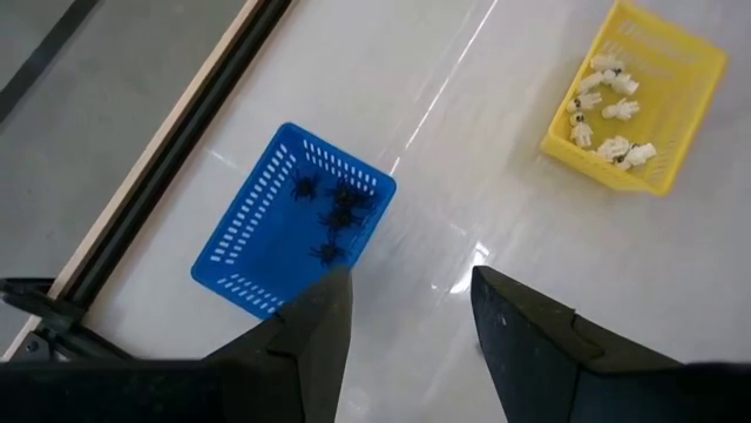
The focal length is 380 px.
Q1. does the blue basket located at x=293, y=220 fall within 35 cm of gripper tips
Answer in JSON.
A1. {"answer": true}

